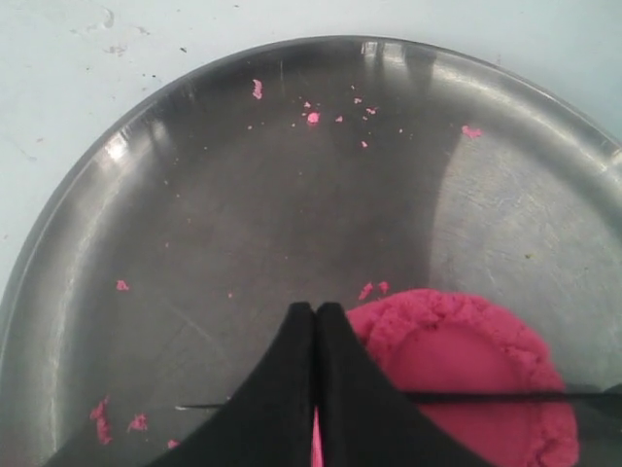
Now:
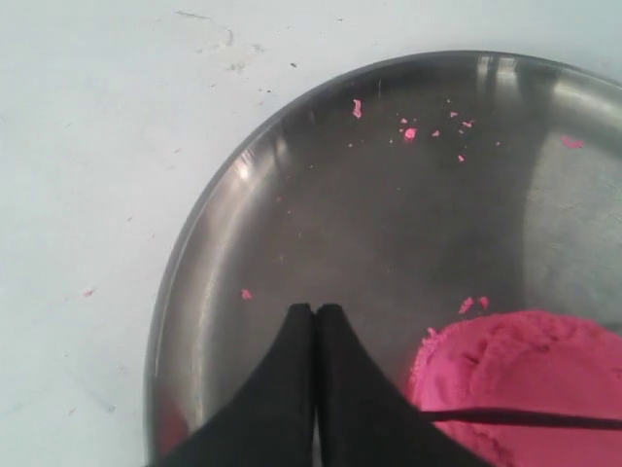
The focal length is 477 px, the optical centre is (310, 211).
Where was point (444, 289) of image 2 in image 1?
[343, 275]
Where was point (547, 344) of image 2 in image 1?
[435, 322]
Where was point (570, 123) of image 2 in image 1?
[471, 112]
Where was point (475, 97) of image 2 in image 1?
[379, 84]
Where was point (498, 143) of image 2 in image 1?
[401, 130]
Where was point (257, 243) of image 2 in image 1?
[137, 229]
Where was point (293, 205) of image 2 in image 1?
[182, 188]
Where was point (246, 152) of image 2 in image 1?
[123, 130]
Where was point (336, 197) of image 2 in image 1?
[231, 181]
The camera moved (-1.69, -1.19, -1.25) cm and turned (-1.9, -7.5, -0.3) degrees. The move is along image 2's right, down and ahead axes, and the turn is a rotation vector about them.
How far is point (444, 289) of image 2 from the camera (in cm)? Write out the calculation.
Same point in image 1: (343, 275)
Lens distortion: small
Corrected for the turn = (343, 275) rotated by (1.9, 7.5, 0.3) degrees = (406, 260)
Shift in x = 406 - 444 = -38 px
Pixels from centre = 406 - 310 = 96 px
Depth = (focal length · move right - pixels from centre · move ahead) / shift = (477 · (-1.69) - 96 · (-1.25)) / (-38) = (-806.13 - (-120)) / (-38) = -686.13 / (-38) = 18.1 cm
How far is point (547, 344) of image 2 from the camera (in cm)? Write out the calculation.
Same point in image 1: (435, 322)
Lens distortion: small
Corrected for the turn = (435, 322) rotated by (1.9, 7.5, 0.3) degrees = (503, 311)
Shift in x = 503 - 547 = -44 px
Pixels from centre = 503 - 310 = 193 px
Depth = (focal length · move right - pixels from centre · move ahead) / shift = (477 · (-1.69) - 193 · (-1.25)) / (-44) = (-806.13 - (-241.25)) / (-44) = -564.88 / (-44) = 12.8 cm
